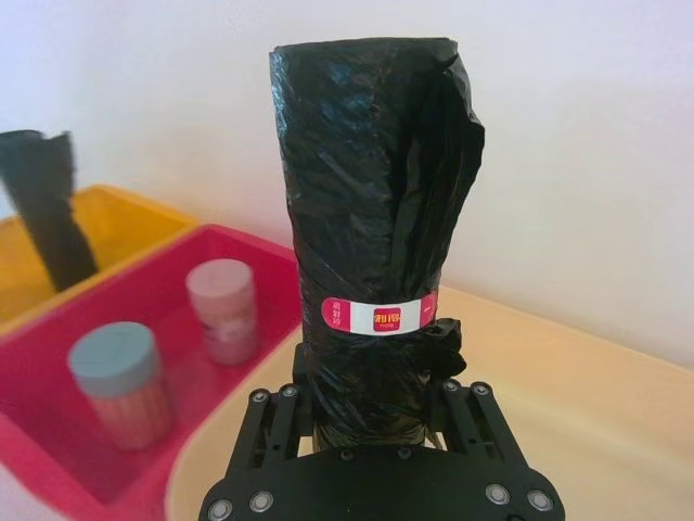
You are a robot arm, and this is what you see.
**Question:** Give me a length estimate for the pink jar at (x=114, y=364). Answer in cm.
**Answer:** Estimated 9.0 centimeters.

